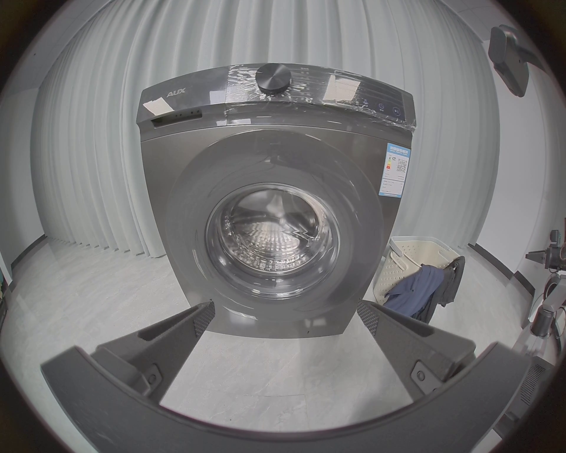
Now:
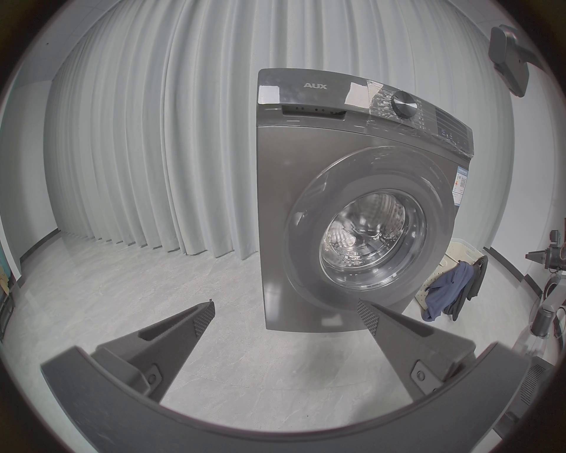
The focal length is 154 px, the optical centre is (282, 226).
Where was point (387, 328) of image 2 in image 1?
on the gripper
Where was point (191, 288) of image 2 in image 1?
[149, 289]
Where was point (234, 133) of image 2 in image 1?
hidden
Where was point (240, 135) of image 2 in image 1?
hidden
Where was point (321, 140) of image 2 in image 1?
[184, 144]
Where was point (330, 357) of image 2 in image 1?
[264, 364]
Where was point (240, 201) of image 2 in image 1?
hidden
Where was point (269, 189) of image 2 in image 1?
[156, 197]
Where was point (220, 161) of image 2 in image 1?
hidden
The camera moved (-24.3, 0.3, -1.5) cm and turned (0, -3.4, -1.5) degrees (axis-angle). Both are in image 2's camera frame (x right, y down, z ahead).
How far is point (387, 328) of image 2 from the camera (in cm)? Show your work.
Same point in image 1: it moves with the camera, so can't triangulate
Estimated depth ≈ 6.2 cm
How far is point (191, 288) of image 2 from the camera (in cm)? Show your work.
Same point in image 1: (149, 289)
Lens distortion: too large to triangulate
Estimated depth ≈ 75.2 cm
